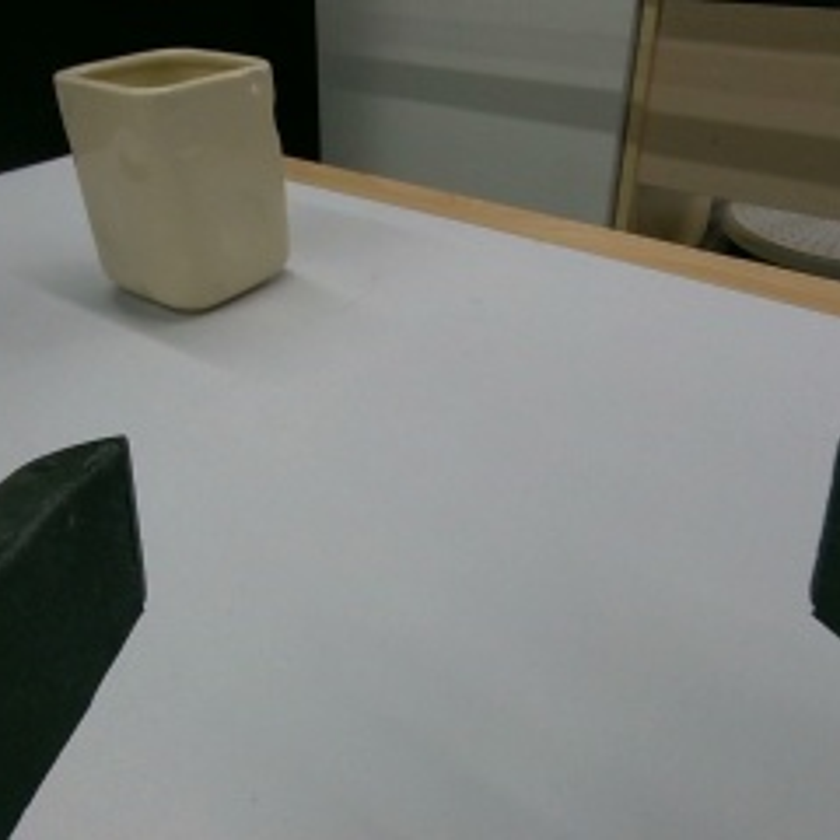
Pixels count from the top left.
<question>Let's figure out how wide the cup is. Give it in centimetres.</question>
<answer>About 9.6 cm.</answer>
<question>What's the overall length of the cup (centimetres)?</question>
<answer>About 13.7 cm.</answer>
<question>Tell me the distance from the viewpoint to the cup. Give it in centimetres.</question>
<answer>About 32.0 cm.</answer>
